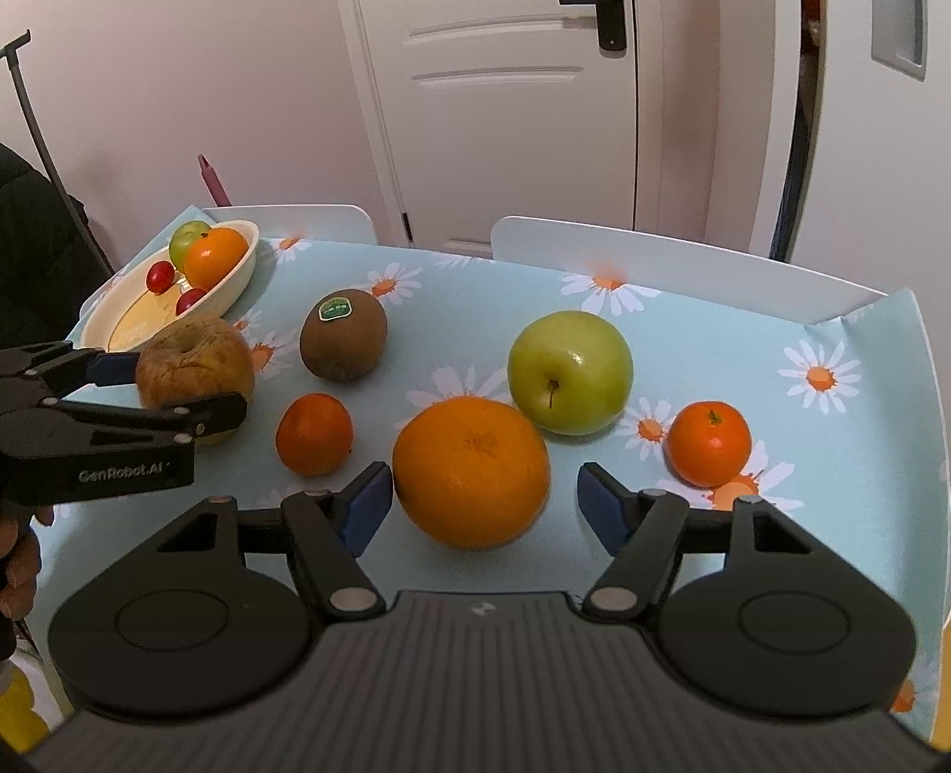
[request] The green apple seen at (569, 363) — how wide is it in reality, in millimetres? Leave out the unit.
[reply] 53
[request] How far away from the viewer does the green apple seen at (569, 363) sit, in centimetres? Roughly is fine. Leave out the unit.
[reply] 17
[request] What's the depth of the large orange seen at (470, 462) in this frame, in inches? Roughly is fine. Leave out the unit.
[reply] 6
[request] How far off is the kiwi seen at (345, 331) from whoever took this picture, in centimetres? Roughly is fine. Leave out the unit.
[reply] 22
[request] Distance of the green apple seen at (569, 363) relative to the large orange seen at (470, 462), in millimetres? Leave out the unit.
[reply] 58
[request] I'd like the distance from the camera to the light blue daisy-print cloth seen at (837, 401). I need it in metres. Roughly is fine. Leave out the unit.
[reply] 0.18
